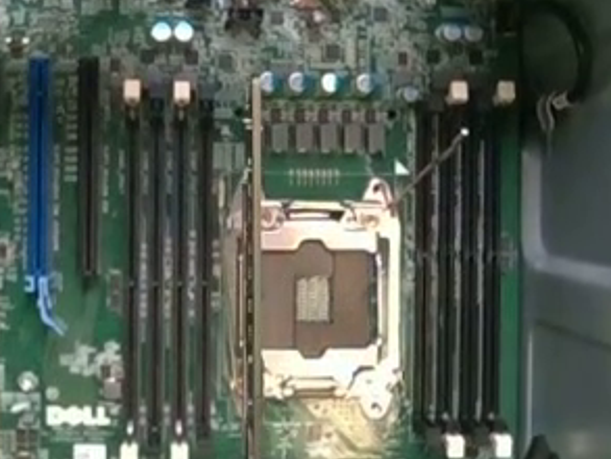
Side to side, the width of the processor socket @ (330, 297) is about 6.0cm.
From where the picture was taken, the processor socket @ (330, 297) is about 35.3cm away.
